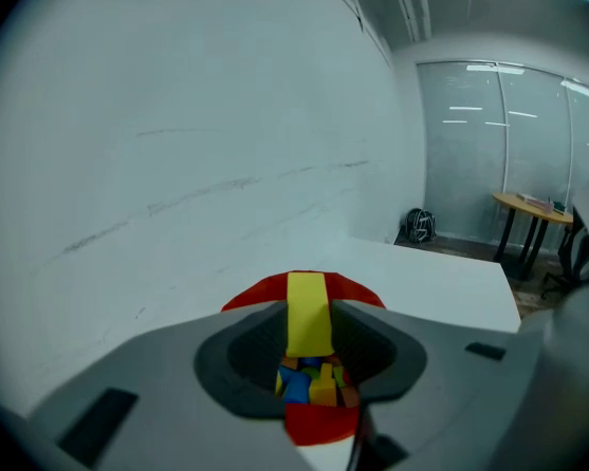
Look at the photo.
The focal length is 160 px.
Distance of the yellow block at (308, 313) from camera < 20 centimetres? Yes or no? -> Yes.
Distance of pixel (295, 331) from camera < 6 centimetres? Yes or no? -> No.
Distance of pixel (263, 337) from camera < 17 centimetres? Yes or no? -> Yes.
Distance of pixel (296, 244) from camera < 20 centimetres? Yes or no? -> No.
